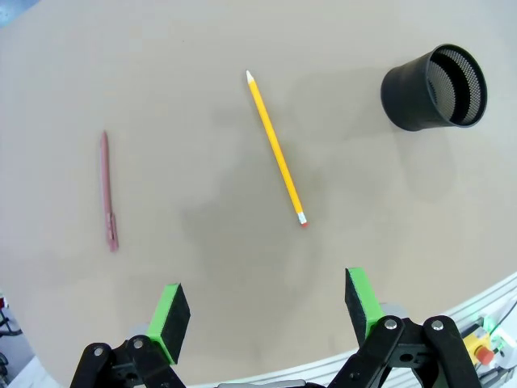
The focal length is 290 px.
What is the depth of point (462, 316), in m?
0.525
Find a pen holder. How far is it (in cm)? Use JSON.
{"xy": [436, 86], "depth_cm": 27.8}
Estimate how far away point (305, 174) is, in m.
0.324
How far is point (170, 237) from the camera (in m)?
0.328
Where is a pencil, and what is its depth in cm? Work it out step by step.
Location: (275, 148)
Opposite edges: (247, 70), (305, 226)
Span in pixels = sqrt((305 - 247)**2 + (226 - 70)**2) = 166 px
Actual span ~ 18.5 cm
Depth = focal length * actual span / span in pixels = 290 * 18.5 / 166 = 32.3 cm
